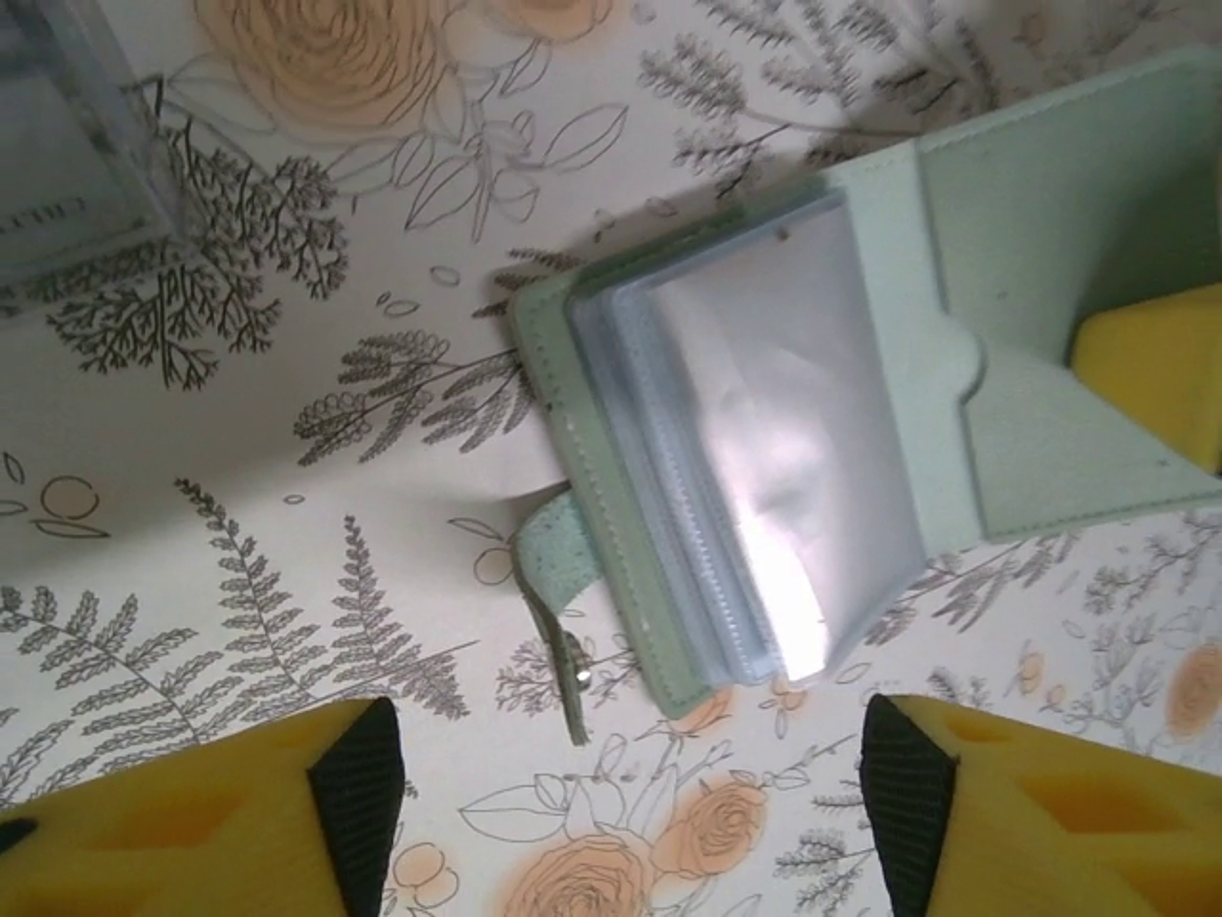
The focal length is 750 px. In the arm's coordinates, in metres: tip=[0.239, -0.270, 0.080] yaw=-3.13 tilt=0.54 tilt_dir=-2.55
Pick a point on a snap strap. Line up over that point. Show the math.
Snap strap: pixel (554, 612)
Spot straight below the gripper: (483, 583)
Gap right in the image ≈ 0.014 m
Gap up in the image ≈ -0.008 m
Image right, in the arm's axes = (cos(yaw), sin(yaw)) = (cos(-3.13), sin(-3.13)) = (-1.000, -0.012)
Image up, in the arm's axes = (-sin(yaw), cos(yaw)) = (0.012, -1.000)
Move = gap right × image right + gap up × image up = 0.014 × (-1.000, -0.012) + (-0.008) × (0.012, -1.000) = (-0.014, 0.008) m
Goal = tip + move = (0.239, -0.270) + (-0.014, 0.008) = (0.225, -0.262) m
Distance to move = √((-0.014)² + 0.008²) = 0.016 m
Lined up already (within 0.02 m)? 0.016 < 0.02, so yes
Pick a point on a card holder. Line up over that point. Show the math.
Card holder: pixel (764, 421)
Spot straight below the gripper: (483, 583)
Gap right in the image ≈ 0.053 m
Gap up in the image ≈ 0.031 m
Image right, in the arm's axes = (cos(yaw), sin(yaw)) = (cos(-3.13), sin(-3.13)) = (-1.000, -0.012)
Image up, in the arm's axes = (-sin(yaw), cos(yaw)) = (0.012, -1.000)
Move = gap right × image right + gap up × image up = 0.053 × (-1.000, -0.012) + 0.031 × (0.012, -1.000) = (-0.053, -0.032) m
Goal = tip + move = (0.239, -0.270) + (-0.053, -0.032) = (0.186, -0.302) m
Distance to move = √((-0.053)² + (-0.032)²) = 0.062 m
Lined up already (within 0.02 m)? 0.062 ≥ 0.02, so no
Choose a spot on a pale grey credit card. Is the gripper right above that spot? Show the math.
Pale grey credit card: pixel (67, 153)
Spot straight below the gripper: (483, 583)
Gap right in the image ≈ -0.061 m
Gap up in the image ≈ 0.078 m
Image right, in the arm's axes = (cos(yaw), sin(yaw)) = (cos(-3.13), sin(-3.13)) = (-1.000, -0.012)
Image up, in the arm's axes = (-sin(yaw), cos(yaw)) = (0.012, -1.000)
Move = gap right × image right + gap up × image up = -0.061 × (-1.000, -0.012) + 0.078 × (0.012, -1.000) = (0.062, -0.077) m
Goal = tip + move = (0.239, -0.270) + (0.062, -0.077) = (0.301, -0.347) m
Distance to move = √(0.062² + (-0.077)²) = 0.099 m
Lined up (within 0.02 m)? 0.099 ≥ 0.02, so no
